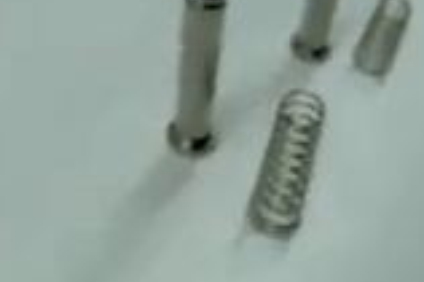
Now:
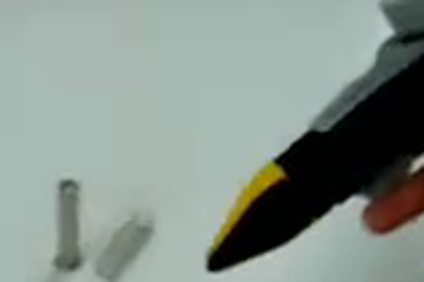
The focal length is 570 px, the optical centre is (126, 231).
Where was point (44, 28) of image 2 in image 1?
out of view
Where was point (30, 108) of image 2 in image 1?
out of view
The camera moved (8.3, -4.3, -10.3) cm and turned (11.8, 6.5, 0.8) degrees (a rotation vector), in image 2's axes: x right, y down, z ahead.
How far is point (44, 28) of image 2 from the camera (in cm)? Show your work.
Match in image 1: out of view, so can't triangulate
Depth by eye: about 59.5 cm
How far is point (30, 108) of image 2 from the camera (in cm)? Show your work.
Match in image 1: out of view, so can't triangulate
Depth by eye: about 46.5 cm
